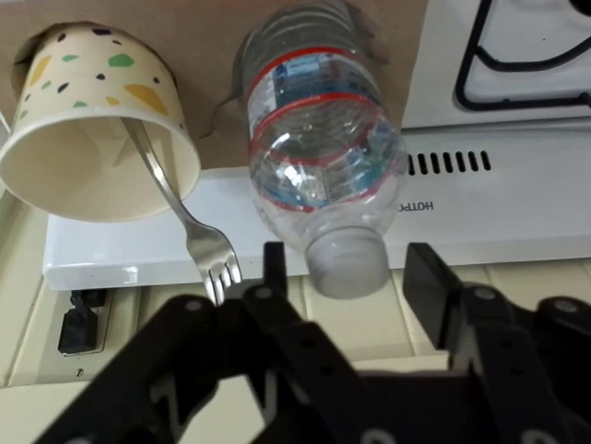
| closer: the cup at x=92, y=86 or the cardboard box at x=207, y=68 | cup |
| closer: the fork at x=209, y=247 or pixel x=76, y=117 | pixel x=76, y=117 |
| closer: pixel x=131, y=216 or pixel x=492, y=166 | pixel x=131, y=216 |
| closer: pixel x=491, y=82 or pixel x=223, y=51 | pixel x=223, y=51 |
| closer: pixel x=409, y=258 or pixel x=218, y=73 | pixel x=409, y=258 |
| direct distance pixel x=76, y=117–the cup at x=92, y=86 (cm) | 1.9 |
